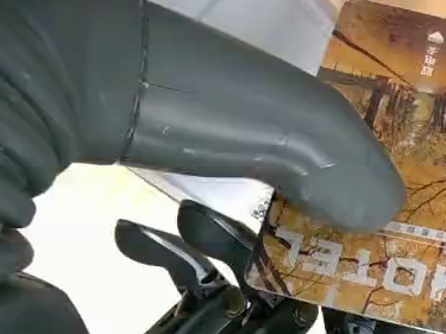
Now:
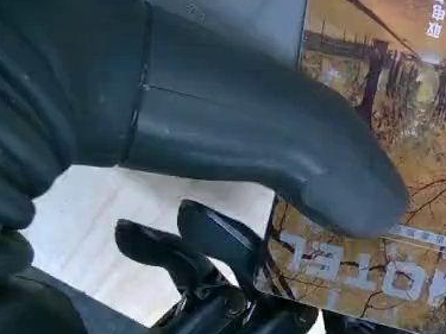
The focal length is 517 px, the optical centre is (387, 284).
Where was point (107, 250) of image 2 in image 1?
hidden
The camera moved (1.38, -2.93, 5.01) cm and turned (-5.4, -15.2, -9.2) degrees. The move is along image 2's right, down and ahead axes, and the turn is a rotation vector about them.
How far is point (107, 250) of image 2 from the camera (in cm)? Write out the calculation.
Match in image 1: hidden, so can't triangulate
Depth by eye ≈ 17.5 cm
